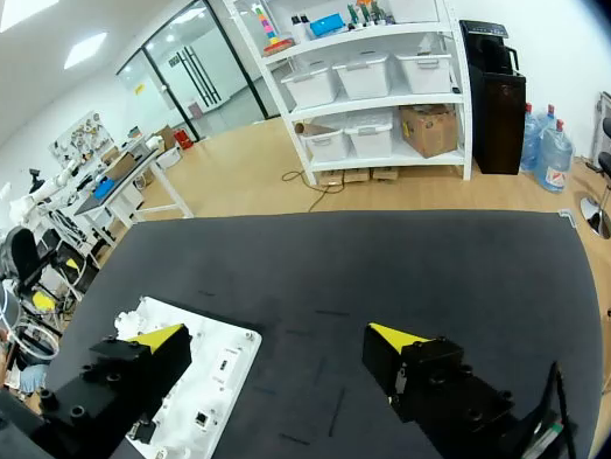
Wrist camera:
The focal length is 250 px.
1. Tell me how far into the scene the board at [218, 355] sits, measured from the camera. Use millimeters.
261 mm
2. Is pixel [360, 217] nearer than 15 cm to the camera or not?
no
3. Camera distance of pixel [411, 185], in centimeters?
142.0 cm
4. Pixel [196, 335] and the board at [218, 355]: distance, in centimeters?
7.9 cm
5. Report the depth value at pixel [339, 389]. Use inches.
8.5 in
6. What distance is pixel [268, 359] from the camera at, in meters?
0.268 m
